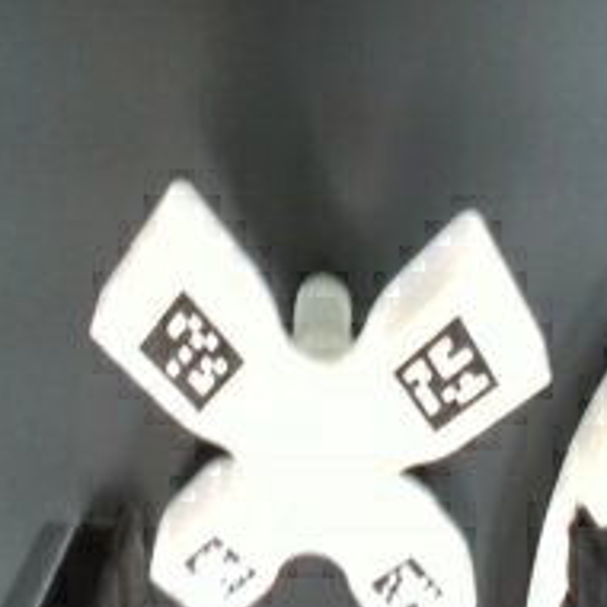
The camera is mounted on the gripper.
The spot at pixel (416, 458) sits 0.140 m from the camera.
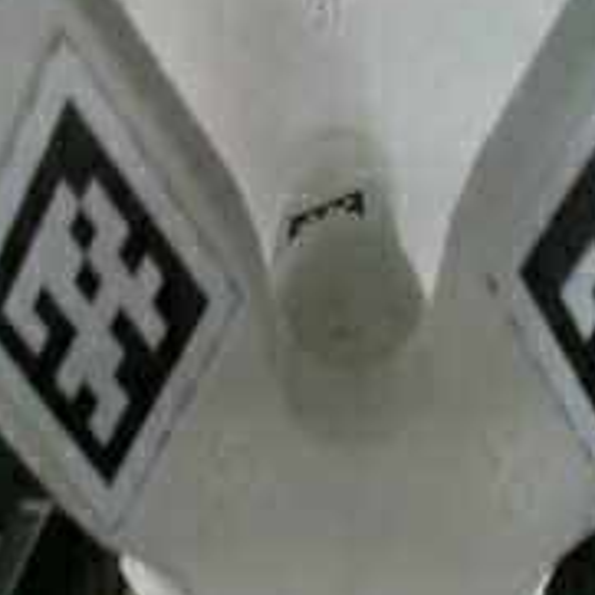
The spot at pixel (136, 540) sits 0.061 m from the camera.
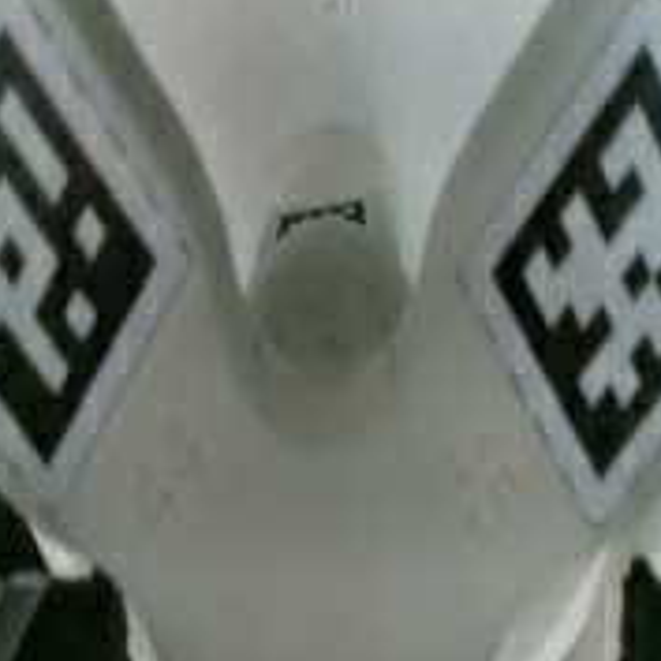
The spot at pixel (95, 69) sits 0.060 m from the camera.
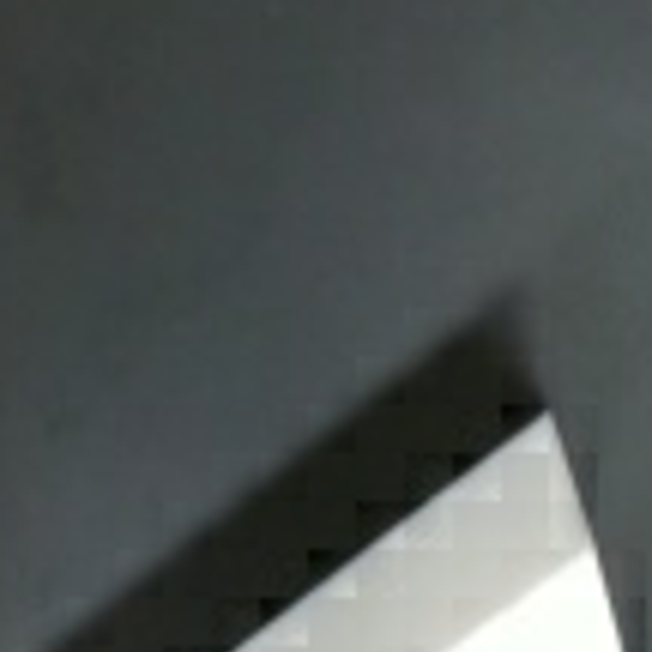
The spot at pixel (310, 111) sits 0.188 m from the camera.
